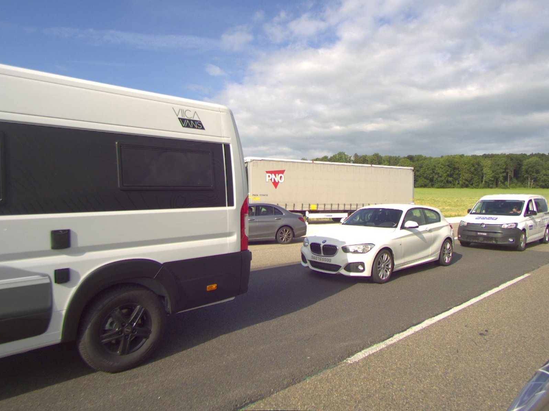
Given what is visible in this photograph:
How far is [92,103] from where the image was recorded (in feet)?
9.46

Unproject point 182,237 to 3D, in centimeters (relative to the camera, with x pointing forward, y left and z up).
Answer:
(332, 89, -30)

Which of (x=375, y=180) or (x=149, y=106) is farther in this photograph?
(x=375, y=180)

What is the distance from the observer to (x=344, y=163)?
918 inches

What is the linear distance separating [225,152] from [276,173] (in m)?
17.5

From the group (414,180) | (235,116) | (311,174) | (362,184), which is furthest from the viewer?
(414,180)

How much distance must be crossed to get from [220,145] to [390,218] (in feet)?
20.2

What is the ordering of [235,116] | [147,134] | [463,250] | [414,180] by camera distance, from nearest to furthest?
1. [147,134]
2. [235,116]
3. [463,250]
4. [414,180]

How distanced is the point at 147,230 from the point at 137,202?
0.25 metres

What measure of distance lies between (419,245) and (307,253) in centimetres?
235

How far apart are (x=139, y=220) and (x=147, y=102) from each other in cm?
107

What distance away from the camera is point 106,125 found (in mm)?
2935

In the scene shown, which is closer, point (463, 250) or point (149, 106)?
point (149, 106)

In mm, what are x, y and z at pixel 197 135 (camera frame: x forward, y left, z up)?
(3472, 781, 686)

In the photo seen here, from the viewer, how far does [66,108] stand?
2763mm

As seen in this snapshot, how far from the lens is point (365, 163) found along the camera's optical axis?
949 inches

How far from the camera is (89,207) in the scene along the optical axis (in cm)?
279

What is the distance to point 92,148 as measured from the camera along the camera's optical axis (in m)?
2.81

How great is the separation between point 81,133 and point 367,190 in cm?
2293

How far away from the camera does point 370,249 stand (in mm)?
5997

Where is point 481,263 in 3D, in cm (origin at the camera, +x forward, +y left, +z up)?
(802, -487, -133)

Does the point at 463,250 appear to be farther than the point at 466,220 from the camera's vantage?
No

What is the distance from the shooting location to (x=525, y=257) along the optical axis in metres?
8.94
